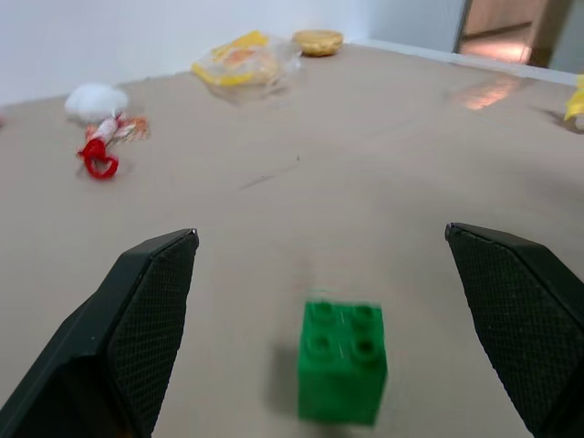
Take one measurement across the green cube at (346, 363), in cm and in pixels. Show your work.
Actual size: about 3.1 cm
Edge pixels: (297, 360), (386, 366)
Size in the image = sqrt((386 - 297)^2 + (366 - 360)^2) = 89 px
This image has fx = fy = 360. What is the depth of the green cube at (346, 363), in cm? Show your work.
Depth = focal length * actual size / size in the image = 360 * 3.1 / 89 = 12.5 cm
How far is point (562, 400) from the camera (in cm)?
6.1
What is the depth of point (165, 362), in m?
0.075
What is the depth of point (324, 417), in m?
0.139
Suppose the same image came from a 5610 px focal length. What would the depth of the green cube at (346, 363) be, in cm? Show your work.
Depth = focal length * actual size / size in the image = 5610 * 3.1 / 89 = 195.4 cm
